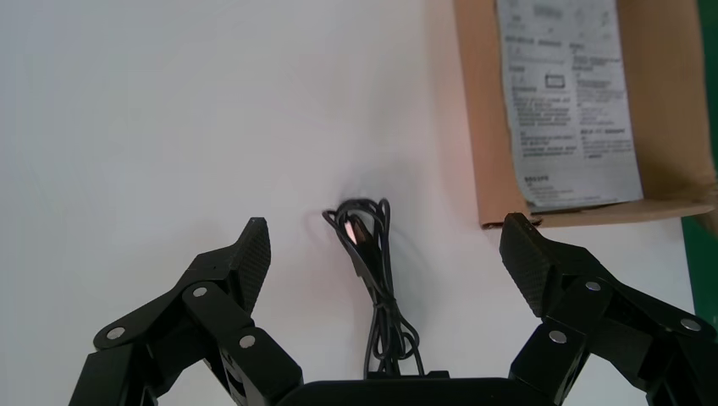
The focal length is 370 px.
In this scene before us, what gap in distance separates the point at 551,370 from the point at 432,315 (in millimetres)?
179

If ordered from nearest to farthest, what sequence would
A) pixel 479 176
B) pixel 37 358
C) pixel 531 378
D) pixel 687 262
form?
pixel 531 378 < pixel 37 358 < pixel 479 176 < pixel 687 262

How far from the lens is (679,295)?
1.115 ft

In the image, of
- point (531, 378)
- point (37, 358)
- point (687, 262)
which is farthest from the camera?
point (687, 262)

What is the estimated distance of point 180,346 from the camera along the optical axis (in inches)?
3.83

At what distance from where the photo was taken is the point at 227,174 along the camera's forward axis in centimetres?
20.5

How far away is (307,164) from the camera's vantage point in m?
0.222

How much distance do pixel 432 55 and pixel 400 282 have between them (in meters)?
0.160

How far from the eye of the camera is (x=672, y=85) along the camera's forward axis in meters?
0.298

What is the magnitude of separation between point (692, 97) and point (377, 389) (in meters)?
0.360

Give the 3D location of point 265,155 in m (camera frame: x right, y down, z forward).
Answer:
(-0.055, -0.030, 0.214)

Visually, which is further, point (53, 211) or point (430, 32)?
point (430, 32)

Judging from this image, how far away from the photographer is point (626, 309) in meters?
0.098

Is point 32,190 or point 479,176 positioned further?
point 479,176

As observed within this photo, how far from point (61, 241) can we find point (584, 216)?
29.2 cm

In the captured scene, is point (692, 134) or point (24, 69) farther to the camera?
point (692, 134)

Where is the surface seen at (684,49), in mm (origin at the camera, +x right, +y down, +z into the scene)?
(256, -125, 290)

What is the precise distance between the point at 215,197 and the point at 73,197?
6.5 centimetres

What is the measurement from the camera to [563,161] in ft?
0.962

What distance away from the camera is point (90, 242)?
17.9 centimetres

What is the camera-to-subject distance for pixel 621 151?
31.6 cm

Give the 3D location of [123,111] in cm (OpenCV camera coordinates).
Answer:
(-12.2, -4.9, 18.8)

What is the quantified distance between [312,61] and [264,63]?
0.096 feet
